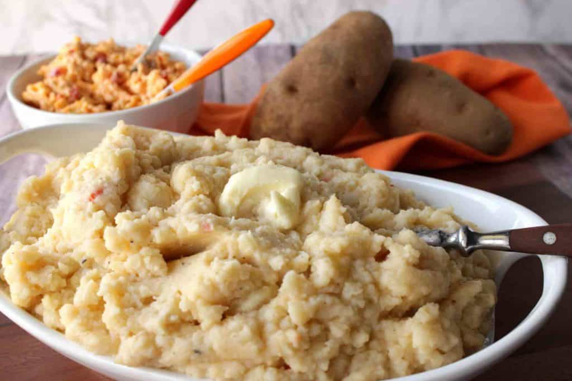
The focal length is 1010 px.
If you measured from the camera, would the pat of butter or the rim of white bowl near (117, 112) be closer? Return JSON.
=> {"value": "pat of butter"}
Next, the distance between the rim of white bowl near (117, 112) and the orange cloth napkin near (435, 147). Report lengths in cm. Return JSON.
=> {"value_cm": 23.0}
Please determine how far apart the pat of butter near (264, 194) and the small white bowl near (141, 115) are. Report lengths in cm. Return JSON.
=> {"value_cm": 20.1}
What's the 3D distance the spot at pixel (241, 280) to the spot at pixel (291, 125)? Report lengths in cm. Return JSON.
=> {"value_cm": 26.5}
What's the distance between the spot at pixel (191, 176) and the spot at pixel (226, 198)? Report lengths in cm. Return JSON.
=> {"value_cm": 2.2}
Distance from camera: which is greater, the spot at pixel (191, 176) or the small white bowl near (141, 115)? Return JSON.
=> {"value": "small white bowl near (141, 115)"}
